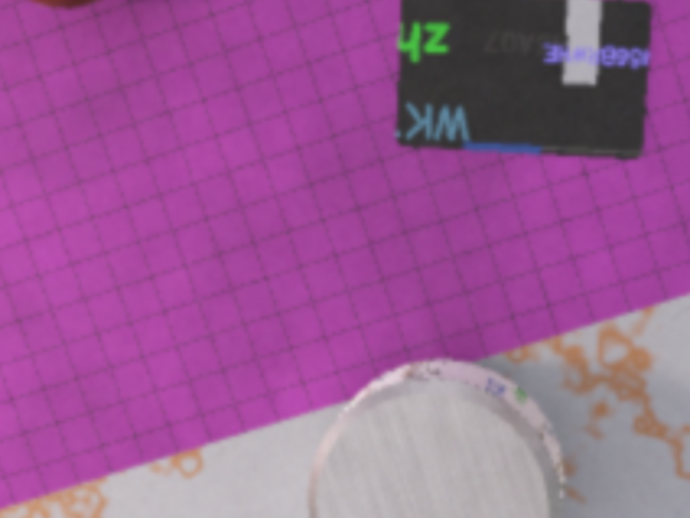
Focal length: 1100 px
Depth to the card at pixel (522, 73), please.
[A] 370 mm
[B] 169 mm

A

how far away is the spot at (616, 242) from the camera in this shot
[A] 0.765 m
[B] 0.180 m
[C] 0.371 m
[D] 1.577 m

C

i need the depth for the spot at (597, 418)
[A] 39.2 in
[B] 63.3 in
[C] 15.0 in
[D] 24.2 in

C

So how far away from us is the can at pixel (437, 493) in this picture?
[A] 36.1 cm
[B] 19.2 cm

A

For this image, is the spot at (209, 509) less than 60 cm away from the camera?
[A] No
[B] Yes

B

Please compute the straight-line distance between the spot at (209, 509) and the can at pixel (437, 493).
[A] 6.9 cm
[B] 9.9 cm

B

